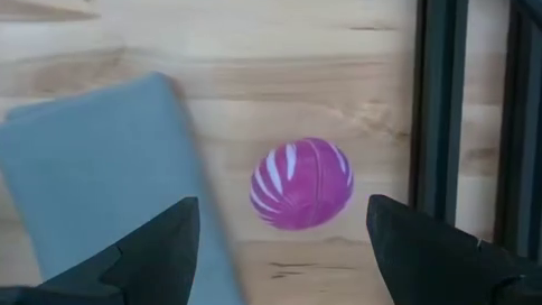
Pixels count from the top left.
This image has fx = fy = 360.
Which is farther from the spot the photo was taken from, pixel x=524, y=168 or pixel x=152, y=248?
pixel x=524, y=168
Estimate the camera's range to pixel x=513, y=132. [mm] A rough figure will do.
roughly 218 mm
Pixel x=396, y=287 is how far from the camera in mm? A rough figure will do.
roughly 92 mm
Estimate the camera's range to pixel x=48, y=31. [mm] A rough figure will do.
roughly 212 mm
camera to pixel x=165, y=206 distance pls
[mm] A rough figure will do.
roughly 205 mm
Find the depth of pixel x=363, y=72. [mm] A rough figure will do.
roughly 221 mm
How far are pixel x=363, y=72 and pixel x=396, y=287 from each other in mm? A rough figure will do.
roughly 154 mm
